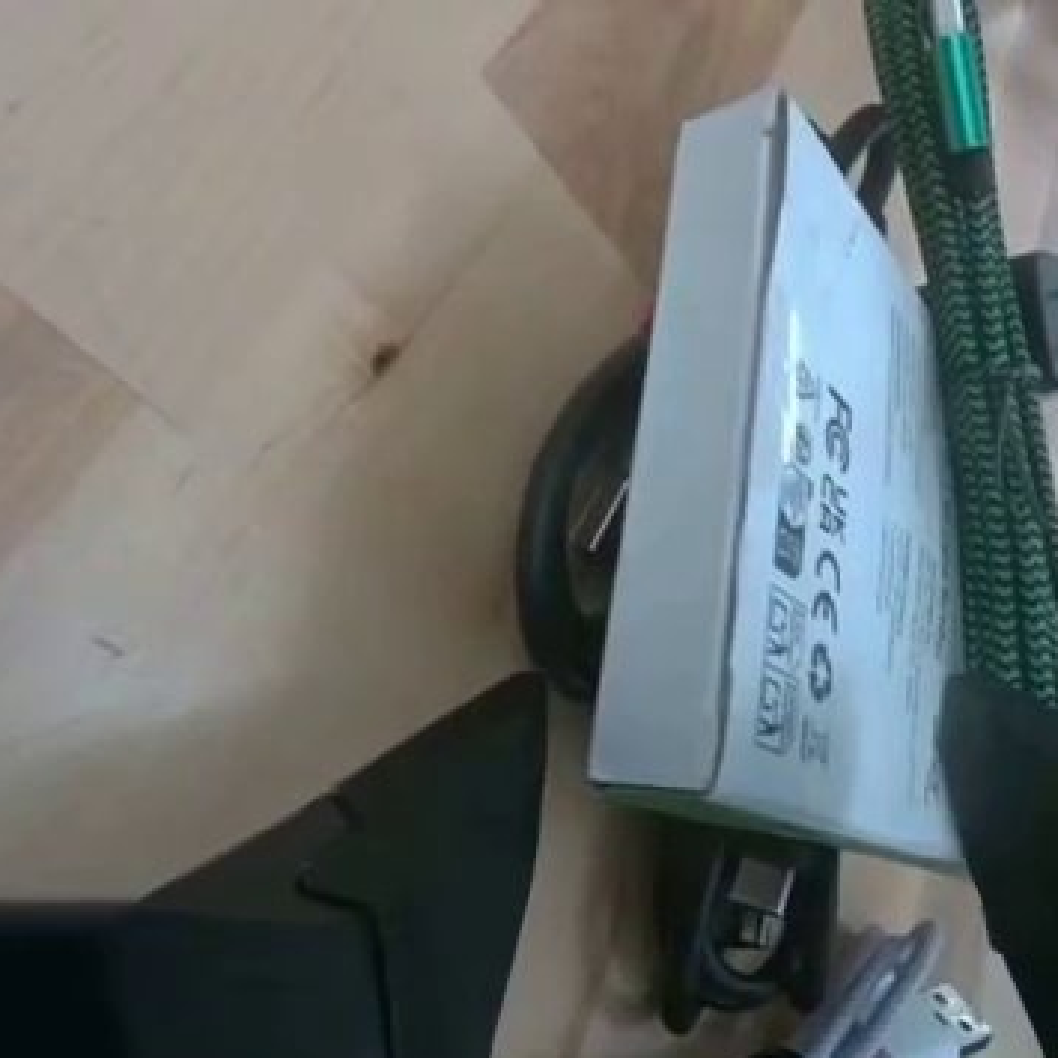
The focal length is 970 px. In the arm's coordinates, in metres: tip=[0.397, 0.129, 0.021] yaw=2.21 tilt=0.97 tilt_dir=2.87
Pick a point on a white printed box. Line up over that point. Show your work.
White printed box: pixel (788, 508)
Where the gripper would land: (748, 708)
Offset right in the image ≈ -0.004 m
Offset up in the image ≈ 0.021 m
Image right, in the arm's axes = (cos(yaw), sin(yaw)) = (cos(2.21), sin(2.21)) = (-0.597, 0.803)
Image up, in the arm's axes = (-sin(yaw), cos(yaw)) = (-0.803, -0.597)
Move = offset right * image right + offset up * image up = -0.004 * (-0.597, 0.803) + 0.021 * (-0.803, -0.597) = (-0.014, -0.016) m
New position = tip + move = (0.397, 0.129) + (-0.014, -0.016) = (0.383, 0.113) m
Length of the move = sqrt((-0.014)^2 + (-0.016)^2) = 0.021 m
Lined up to begin with (within 0.02 m)? 0.021 >= 0.02, so no
